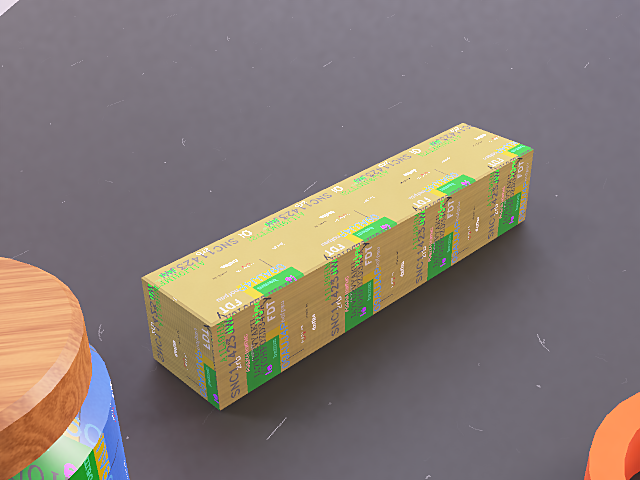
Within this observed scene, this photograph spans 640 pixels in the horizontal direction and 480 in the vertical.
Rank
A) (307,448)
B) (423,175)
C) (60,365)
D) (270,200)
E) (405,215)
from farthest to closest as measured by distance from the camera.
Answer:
1. (270,200)
2. (423,175)
3. (405,215)
4. (307,448)
5. (60,365)

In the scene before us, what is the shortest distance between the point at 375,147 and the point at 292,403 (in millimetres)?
211

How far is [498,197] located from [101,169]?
0.215 metres

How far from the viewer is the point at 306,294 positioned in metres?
0.319

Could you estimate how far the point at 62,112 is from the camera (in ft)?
1.761

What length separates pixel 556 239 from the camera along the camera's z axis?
40.3cm

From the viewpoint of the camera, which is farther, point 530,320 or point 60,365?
point 530,320

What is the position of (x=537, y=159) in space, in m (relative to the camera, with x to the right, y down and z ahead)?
(0.118, -0.044, 0.472)

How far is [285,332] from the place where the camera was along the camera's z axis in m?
0.319

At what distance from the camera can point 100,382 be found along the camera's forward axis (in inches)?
7.24

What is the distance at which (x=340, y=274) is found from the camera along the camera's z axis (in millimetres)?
329

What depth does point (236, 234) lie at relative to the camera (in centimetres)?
33.7

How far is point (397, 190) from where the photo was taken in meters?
0.365

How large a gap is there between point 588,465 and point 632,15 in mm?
511

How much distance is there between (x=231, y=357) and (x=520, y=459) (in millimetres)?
103

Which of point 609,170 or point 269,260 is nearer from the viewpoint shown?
point 269,260

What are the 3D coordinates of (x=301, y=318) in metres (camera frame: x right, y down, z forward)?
(-0.007, 0.029, 0.322)
